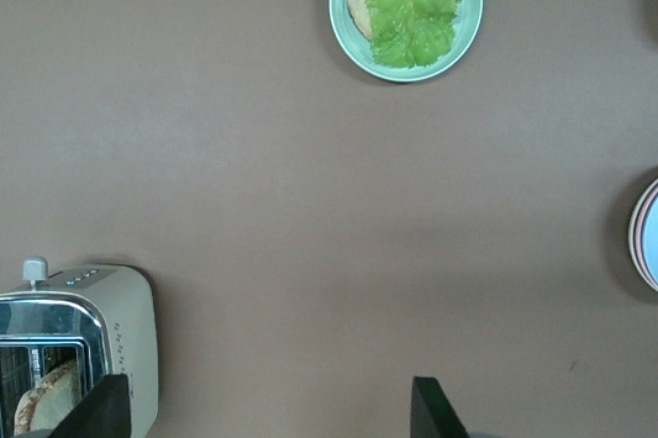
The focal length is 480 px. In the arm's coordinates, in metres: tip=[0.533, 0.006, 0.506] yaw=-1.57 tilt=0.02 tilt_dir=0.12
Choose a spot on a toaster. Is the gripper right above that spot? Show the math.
Toaster: at (78, 325)
Where the gripper would land: (294, 244)
Offset right in the image ~ -0.226 m
Offset up in the image ~ -0.064 m
Image right, in the arm's axes = (cos(yaw), sin(yaw)) = (cos(-1.57), sin(-1.57)) = (0.001, -1.000)
Image up, in the arm's axes = (-sin(yaw), cos(yaw)) = (1.000, 0.001)
Move = offset right * image right + offset up * image up = -0.226 * (0.001, -1.000) + (-0.064) * (1.000, 0.001) = (-0.064, 0.226) m
New position = tip + move = (0.533, 0.006) + (-0.064, 0.226) = (0.469, 0.232) m
Distance to move = sqrt((-0.064)**2 + 0.226**2) = 0.235 m
Lined up (within 0.02 m)? 0.235 >= 0.02, so no
